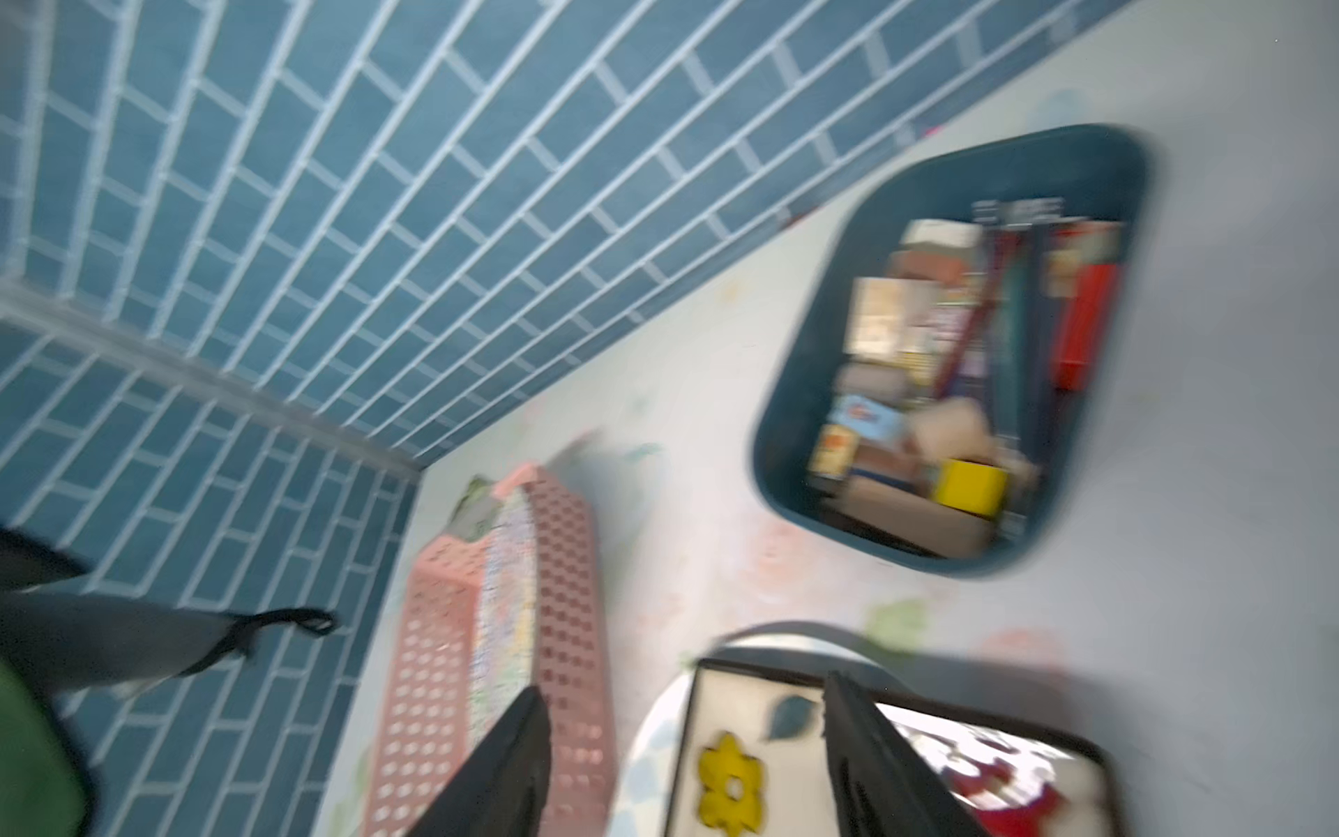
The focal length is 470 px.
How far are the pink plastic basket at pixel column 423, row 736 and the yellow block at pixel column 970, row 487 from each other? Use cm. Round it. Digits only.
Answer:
50
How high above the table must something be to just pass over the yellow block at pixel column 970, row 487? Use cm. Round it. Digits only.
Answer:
4
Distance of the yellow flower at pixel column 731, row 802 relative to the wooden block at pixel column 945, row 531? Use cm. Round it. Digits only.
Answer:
18
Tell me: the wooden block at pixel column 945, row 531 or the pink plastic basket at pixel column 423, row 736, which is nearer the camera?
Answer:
wooden block
